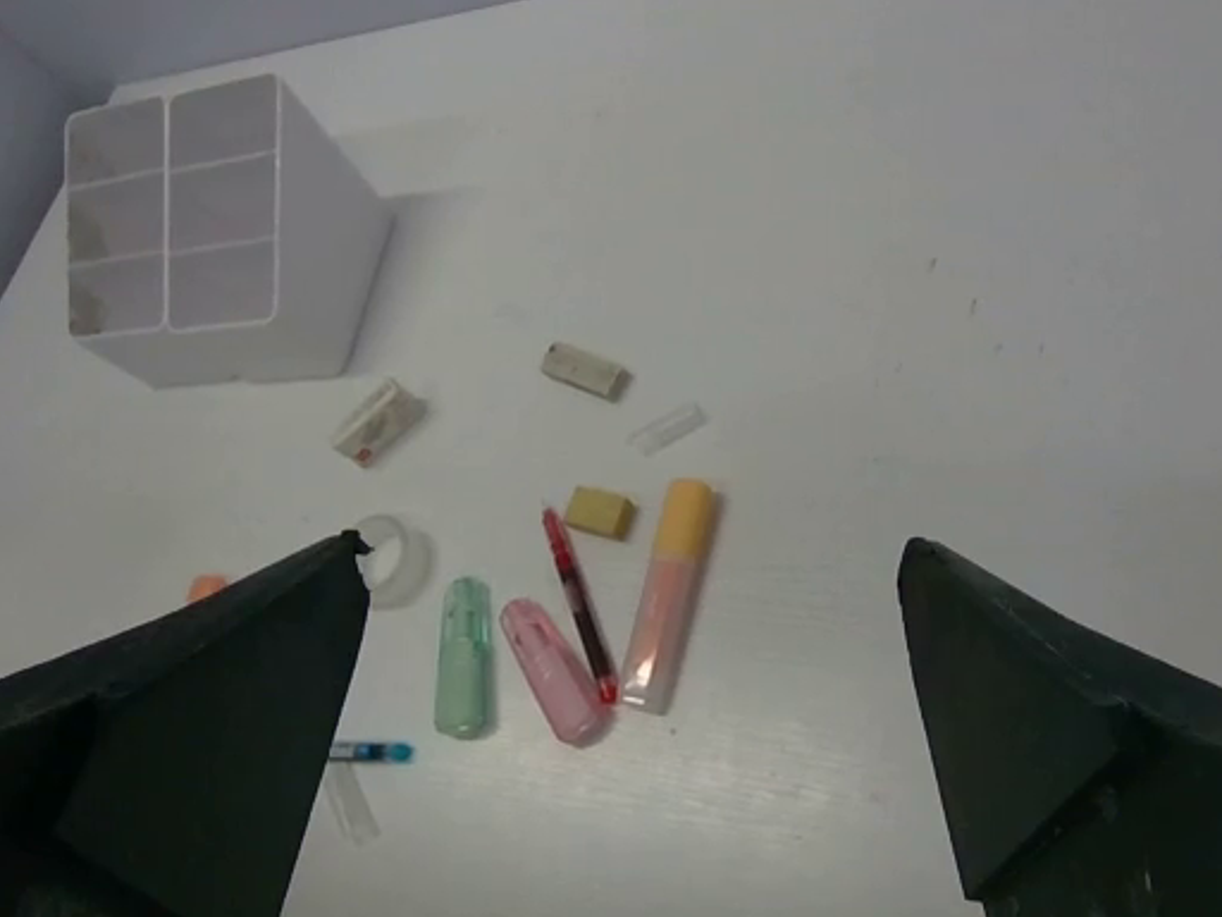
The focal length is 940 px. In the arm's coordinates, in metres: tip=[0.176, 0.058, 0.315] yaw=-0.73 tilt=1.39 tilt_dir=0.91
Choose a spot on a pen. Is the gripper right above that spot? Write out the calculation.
Pen: at (557, 533)
Going straight down, the gripper lands at: (906, 808)
Error right in the picture ~ -0.169 m
Error up in the picture ~ 0.147 m
Picture right, in the arm's axes = (cos(yaw), sin(yaw)) = (cos(-0.73), sin(-0.73)) = (0.745, -0.667)
Picture up, in the arm's axes = (-sin(yaw), cos(yaw)) = (0.667, 0.745)
Move = error right * picture right + error up * picture up = -0.169 * (0.745, -0.667) + 0.147 * (0.667, 0.745) = (-0.028, 0.222) m
Goal = tip + move = (0.176, 0.058) + (-0.028, 0.222) = (0.148, 0.280) m
Length of the move = sqrt((-0.028)**2 + 0.222**2) = 0.224 m
Lined up (within 0.02 m)? 0.224 >= 0.02, so no
